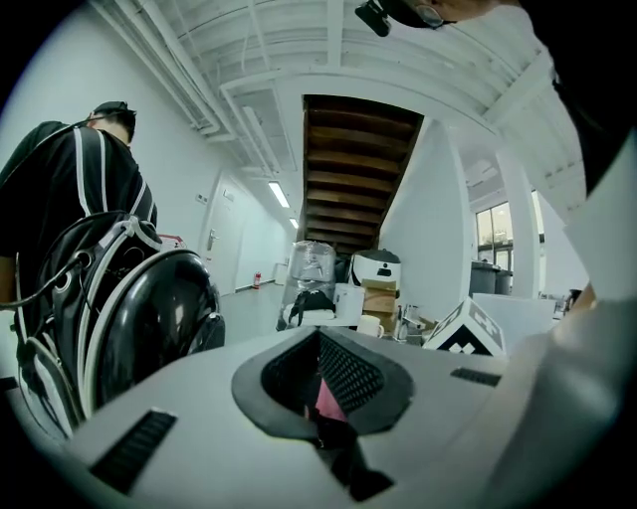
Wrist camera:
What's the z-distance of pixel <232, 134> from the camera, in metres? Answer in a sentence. Pixel <232, 134> sits 1.38 meters from the camera.
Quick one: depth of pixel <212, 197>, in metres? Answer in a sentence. Seen from the camera, pixel <212, 197> lies at a depth of 1.86 meters.
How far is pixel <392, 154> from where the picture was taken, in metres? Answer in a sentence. The camera is separated from pixel <392, 154> by 1.48 meters.
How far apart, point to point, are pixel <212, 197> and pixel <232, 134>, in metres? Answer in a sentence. The segment joining pixel <212, 197> and pixel <232, 134> has a length of 0.93 meters.
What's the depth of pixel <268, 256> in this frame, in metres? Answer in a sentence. In camera coordinates, pixel <268, 256> has a depth of 4.35 meters.
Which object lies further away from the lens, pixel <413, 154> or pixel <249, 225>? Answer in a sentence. Between pixel <413, 154> and pixel <249, 225>, the one lying at greater depth is pixel <249, 225>.
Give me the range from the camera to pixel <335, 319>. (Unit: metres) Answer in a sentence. In this image, the depth of pixel <335, 319> is roughly 1.17 meters.
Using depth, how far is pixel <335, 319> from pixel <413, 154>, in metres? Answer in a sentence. The straight-line distance between pixel <335, 319> and pixel <413, 154> is 2.16 meters.
